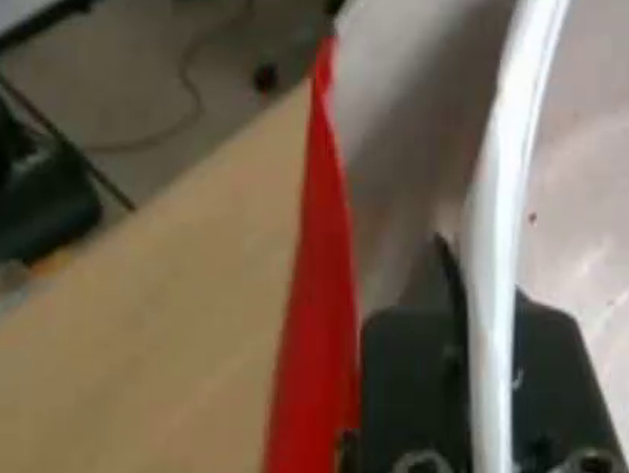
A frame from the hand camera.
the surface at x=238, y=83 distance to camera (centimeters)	235.9
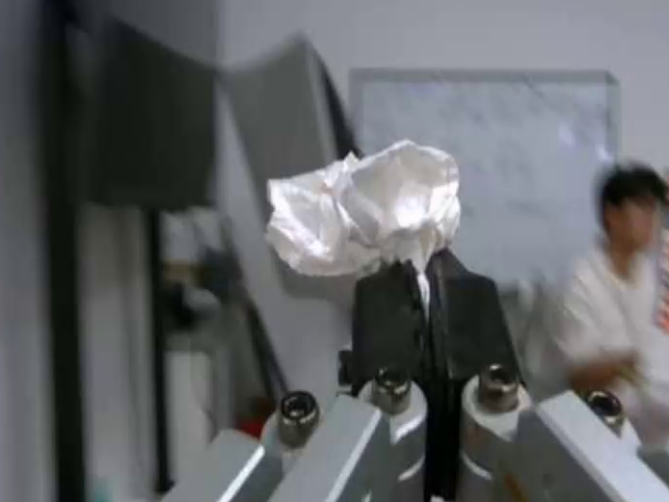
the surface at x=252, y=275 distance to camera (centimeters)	274.3
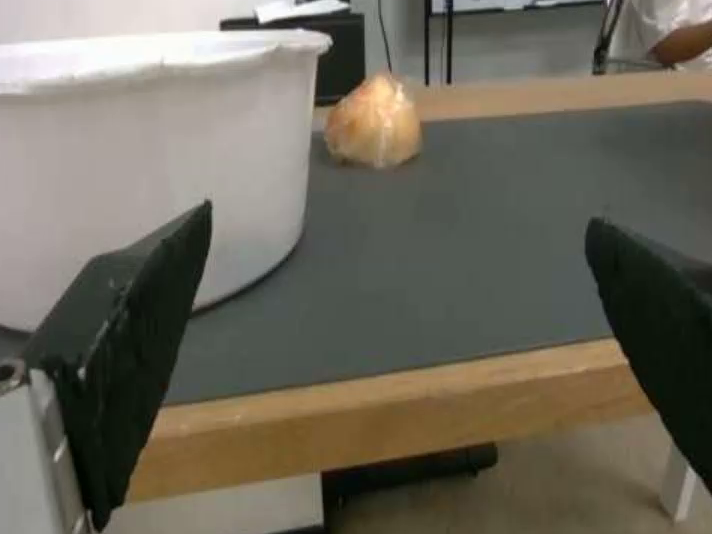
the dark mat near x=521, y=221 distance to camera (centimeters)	35.0
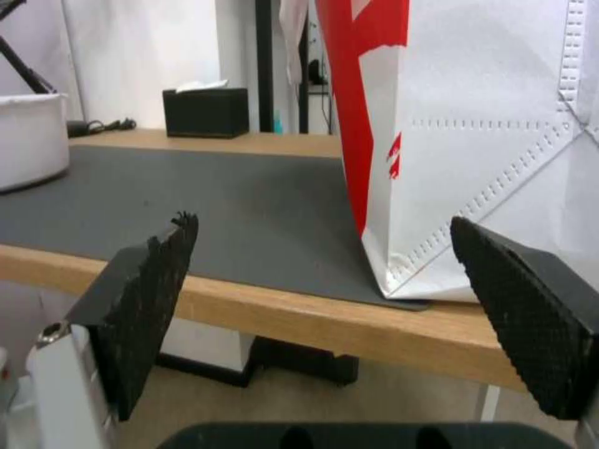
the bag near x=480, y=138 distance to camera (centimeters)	21.0
